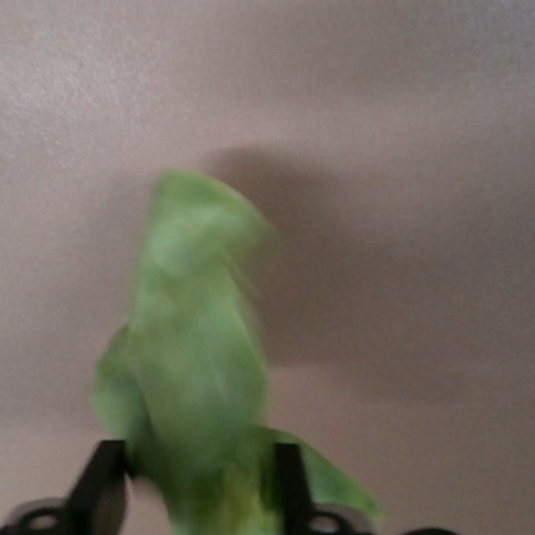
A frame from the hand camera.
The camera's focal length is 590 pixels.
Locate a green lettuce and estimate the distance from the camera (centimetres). (194, 371), 15.3 cm
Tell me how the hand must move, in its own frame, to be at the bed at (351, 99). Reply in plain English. I can't find the bed in this picture.
